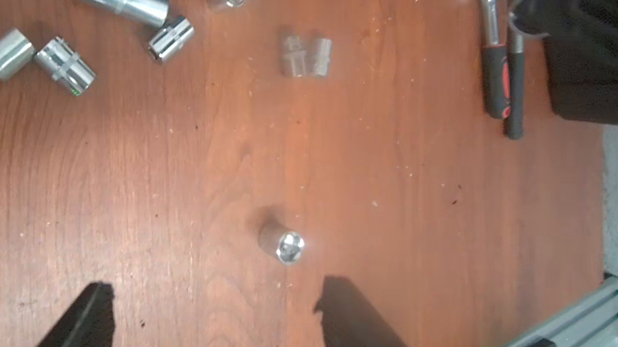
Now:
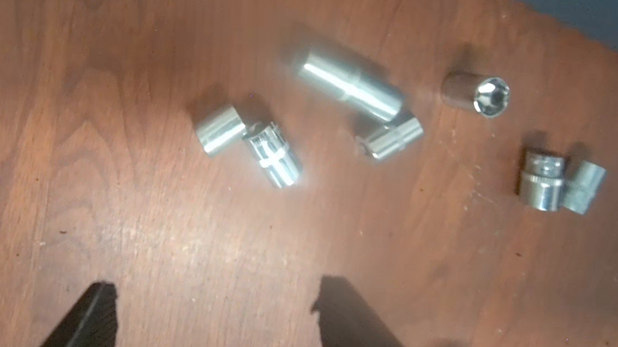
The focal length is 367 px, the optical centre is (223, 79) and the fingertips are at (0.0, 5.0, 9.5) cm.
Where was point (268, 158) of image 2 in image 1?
[61, 66]
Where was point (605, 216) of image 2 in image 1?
[346, 79]
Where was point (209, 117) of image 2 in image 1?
out of view
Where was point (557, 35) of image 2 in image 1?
out of view
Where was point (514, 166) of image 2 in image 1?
[276, 53]
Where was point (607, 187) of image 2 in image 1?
[340, 56]
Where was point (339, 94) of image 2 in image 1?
[113, 7]
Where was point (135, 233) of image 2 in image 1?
out of view
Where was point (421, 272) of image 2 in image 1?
[230, 154]
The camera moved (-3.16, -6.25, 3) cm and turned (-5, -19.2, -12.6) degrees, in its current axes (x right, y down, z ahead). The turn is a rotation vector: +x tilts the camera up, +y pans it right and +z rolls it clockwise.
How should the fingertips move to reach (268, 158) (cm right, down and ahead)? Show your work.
In image 1: (61, 66)
Lens distortion: small
Corrected for the turn = (61, 66) rotated by (5, 19.2, 12.6) degrees = (201, 16)
Shift in y = 16 − 158 = -142 px
Pixels from centre = 16 − 79 = -63 px
Depth = (focal length × move down − pixels from centre × move ahead) ÷ shift = (367 × (-6.25) − (-63) × 3) ÷ (-142) = (-2293.75 − (-189)) ÷ (-142) = -2104.75 ÷ (-142) = 14.8 cm
Right of the camera ≈ 1.8 cm
Down from the camera ≈ 3.0 cm
Offset = (right, down, depth) − fingertips = (1.8, 3.0, 14.8) − (0.0, 5.0, 9.5) = (1.8, -2.0, 5.3) cm
Between the fingers? no
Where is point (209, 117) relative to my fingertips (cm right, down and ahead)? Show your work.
In image 1: out of view, so can't triangulate
Depth by eye ≈ 16.7 cm
Right of the camera = (x − centre x) × depth ÷ focal length = (209 − 223) × 16.7 ÷ 367 = -0.6 cm
Down from the camera = (y − centre y) × depth ÷ focal length = (117 − 79) × 16.7 ÷ 367 = 1.7 cm
Offset = (right, down, depth) − fingertips = (-0.6, 1.7, 16.7) − (0.0, 5.0, 9.5) = (-0.6, -3.3, 7.2) cm
Between the fingers? no
